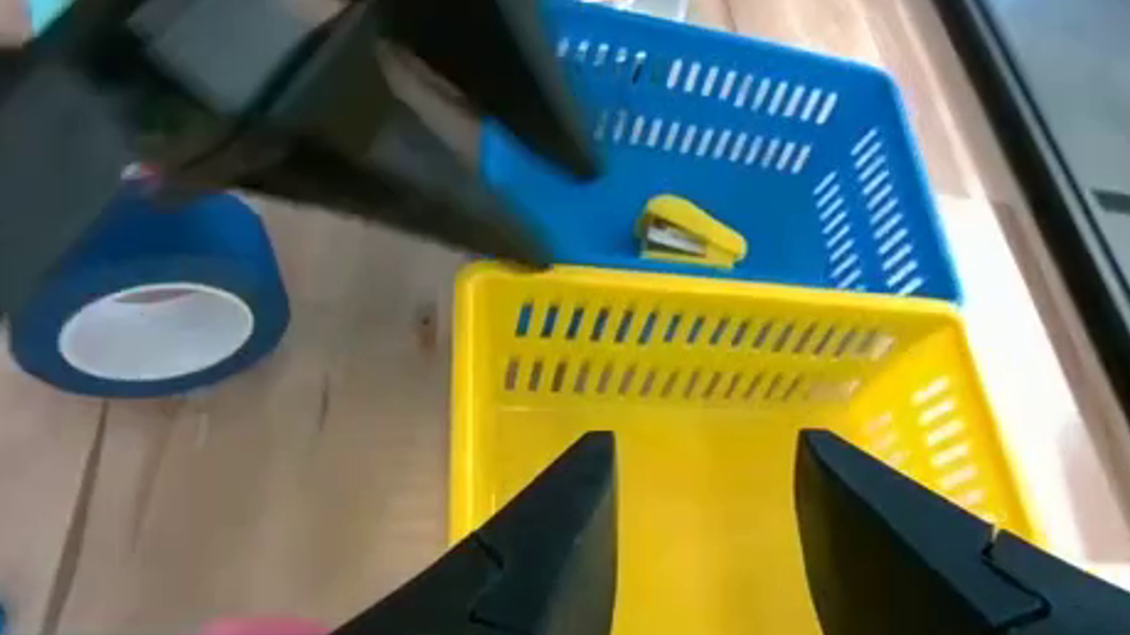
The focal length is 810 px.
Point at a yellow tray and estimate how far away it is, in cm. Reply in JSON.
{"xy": [705, 365], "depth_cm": 24.8}
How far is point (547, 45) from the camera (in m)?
0.179
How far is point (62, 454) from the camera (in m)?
0.206
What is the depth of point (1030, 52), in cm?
230.8
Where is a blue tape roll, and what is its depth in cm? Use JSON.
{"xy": [156, 313], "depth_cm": 21.2}
